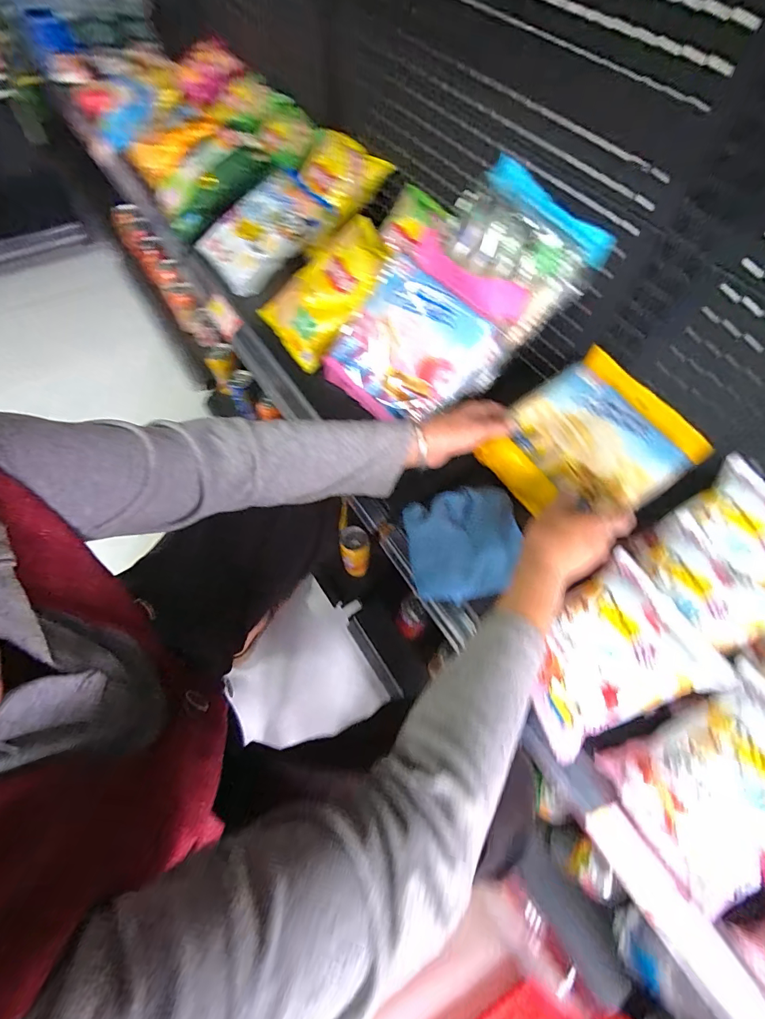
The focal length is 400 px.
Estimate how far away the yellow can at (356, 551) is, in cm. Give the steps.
Edge pixels: (355, 525), (355, 578)
Physical size ≈ 10.2 cm
Size in the image = 578 − 525 = 53 px
Depth = focal length × physical size / size in the image = 400 × 10.2 / 53 = 77.0 cm
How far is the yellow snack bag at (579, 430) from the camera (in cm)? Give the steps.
Edge pixels: (529, 514), (652, 391)
Physical size ≈ 22.5 cm
Size in the image = √((652 − 529)² + (514 − 391)²) = 174 px
Depth = focal length × physical size / size in the image = 400 × 22.5 / 174 = 51.7 cm
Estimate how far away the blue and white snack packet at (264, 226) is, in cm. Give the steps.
Edge pixels: (220, 277), (312, 193)
Physical size ≈ 22.5 cm
Size in the image = √((312 − 220)² + (277 − 193)²) = 125 px
Depth = focal length × physical size / size in the image = 400 × 22.5 / 125 = 72.0 cm
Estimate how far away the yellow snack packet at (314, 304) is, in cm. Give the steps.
Edge pixels: (381, 238), (281, 344)
Physical size ≈ 23.6 cm
Size in the image = √((381 − 281)² + (344 − 238)²) = 146 px
Depth = focal length × physical size / size in the image = 400 × 23.6 / 146 = 64.7 cm
